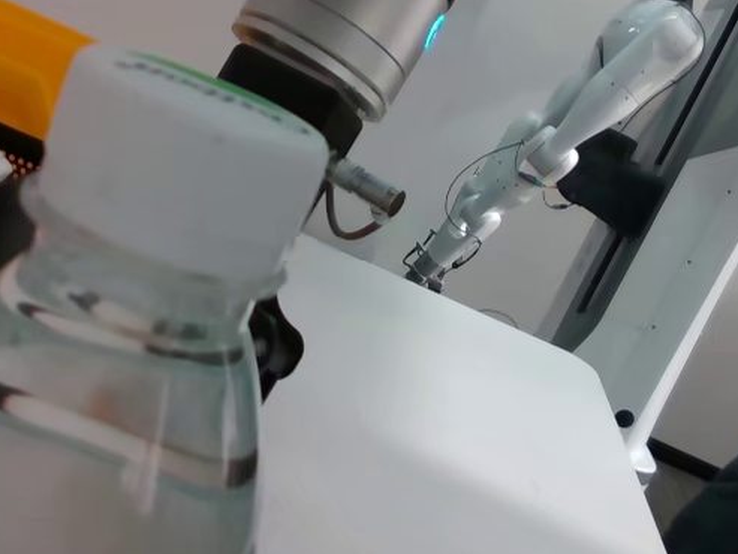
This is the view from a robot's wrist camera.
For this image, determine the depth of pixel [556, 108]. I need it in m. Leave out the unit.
1.94

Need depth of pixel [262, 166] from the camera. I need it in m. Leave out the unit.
0.10

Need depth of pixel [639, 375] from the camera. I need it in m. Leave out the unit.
1.92

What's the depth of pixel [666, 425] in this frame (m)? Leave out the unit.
2.73

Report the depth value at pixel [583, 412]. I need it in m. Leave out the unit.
0.62

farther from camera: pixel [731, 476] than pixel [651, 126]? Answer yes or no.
No.

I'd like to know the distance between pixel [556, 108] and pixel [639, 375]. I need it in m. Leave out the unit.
0.59

